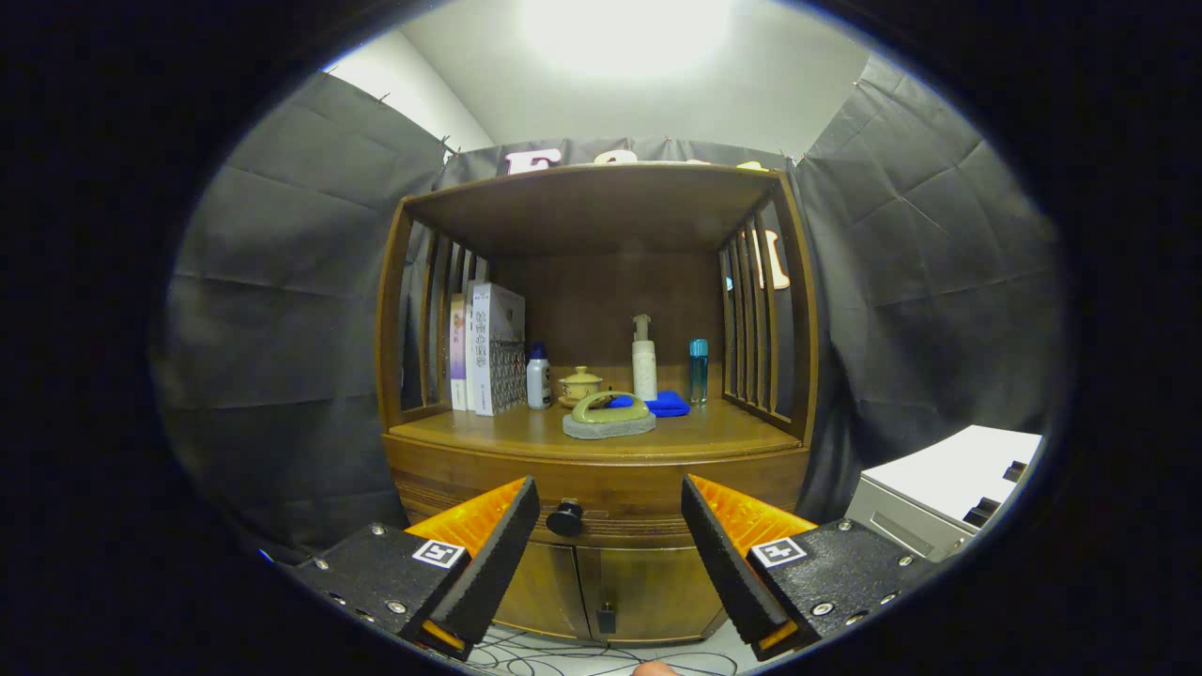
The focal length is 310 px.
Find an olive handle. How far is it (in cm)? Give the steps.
Position in the image: (608, 412)
Edge pixels: (572, 408), (646, 404)
Apparent size = √((646 − 572)² + (408 − 404)²) = 74 px
Physical size ≈ 10.3 cm
Depth = focal length × physical size / apparent size = 310 × 10.3 / 74 = 43.1 cm
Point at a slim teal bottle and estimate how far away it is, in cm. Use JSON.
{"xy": [699, 371], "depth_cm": 55.4}
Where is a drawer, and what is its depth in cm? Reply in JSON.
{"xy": [601, 493], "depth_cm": 29.3}
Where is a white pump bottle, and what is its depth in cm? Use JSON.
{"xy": [644, 359], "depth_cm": 57.0}
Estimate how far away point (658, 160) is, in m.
1.164
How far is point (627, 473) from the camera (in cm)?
29.2
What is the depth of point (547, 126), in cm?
141.0
